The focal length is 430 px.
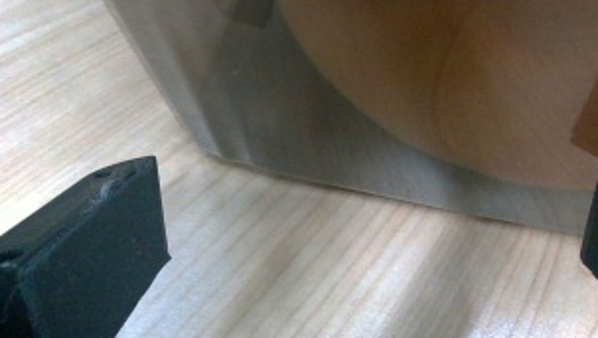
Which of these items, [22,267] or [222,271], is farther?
[222,271]

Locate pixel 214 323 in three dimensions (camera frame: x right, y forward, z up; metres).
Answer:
(-0.024, 0.123, -0.043)

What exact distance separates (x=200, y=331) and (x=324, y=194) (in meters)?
0.055

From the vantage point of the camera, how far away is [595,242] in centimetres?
8.1

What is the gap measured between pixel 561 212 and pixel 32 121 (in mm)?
172

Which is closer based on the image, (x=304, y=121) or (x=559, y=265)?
(x=304, y=121)

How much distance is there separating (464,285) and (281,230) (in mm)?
59

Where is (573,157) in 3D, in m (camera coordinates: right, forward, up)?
(0.060, 0.089, 0.003)

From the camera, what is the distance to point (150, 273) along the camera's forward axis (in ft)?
0.286

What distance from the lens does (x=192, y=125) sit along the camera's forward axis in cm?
13.6

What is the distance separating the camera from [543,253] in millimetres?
132

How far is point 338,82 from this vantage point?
0.087 meters

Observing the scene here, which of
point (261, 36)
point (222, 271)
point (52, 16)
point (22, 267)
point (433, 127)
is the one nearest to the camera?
point (22, 267)

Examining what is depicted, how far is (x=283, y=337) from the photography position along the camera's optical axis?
0.121m

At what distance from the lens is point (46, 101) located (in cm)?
15.9

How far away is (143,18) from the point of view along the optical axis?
9.0cm

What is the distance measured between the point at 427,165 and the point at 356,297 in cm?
4.4

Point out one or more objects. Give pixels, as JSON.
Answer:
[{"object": "container", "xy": [468, 72]}]
